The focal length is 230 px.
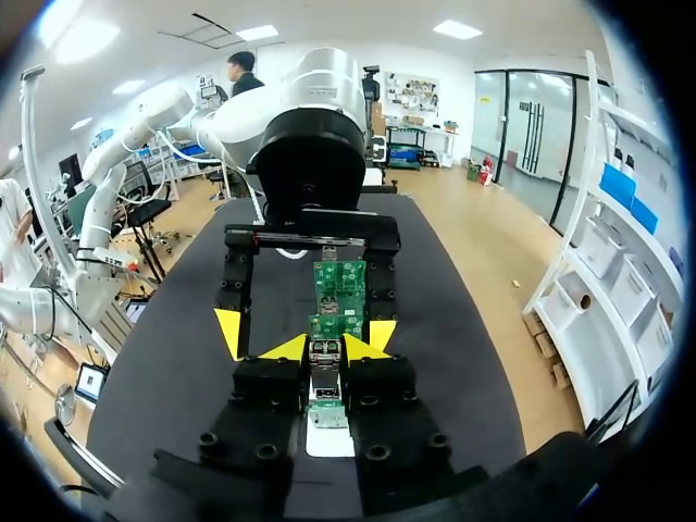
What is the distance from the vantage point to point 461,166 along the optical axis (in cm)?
387.4

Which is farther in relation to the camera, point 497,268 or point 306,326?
point 497,268

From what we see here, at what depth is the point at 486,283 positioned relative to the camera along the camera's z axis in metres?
1.41

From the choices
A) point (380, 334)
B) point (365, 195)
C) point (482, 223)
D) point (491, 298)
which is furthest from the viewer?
point (482, 223)

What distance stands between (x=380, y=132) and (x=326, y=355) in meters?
3.40

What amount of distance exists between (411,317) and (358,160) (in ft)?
1.02

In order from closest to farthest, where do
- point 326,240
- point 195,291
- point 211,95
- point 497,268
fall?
1. point 326,240
2. point 195,291
3. point 497,268
4. point 211,95

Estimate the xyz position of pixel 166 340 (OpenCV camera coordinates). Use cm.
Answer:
(-30.0, 15.8, 31.1)

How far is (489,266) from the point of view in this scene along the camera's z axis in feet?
5.07

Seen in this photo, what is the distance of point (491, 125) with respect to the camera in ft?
9.79

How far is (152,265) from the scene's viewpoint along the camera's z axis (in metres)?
1.37

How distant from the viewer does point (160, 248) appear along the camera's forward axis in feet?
6.42

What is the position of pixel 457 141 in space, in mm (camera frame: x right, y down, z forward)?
(2358, -2130, 3548)

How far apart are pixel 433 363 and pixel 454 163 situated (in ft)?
15.07

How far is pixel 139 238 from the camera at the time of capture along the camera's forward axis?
124.7cm

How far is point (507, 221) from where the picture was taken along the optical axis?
213.9 cm

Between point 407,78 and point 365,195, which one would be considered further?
point 407,78

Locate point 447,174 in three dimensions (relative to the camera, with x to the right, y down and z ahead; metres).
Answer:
(1.926, -1.336, 3.387)

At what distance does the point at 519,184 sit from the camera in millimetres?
2782

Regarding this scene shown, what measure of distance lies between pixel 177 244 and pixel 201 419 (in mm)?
2341

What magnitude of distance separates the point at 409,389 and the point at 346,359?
2.9cm

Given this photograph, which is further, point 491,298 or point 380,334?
point 491,298

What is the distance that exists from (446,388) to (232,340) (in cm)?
28.3
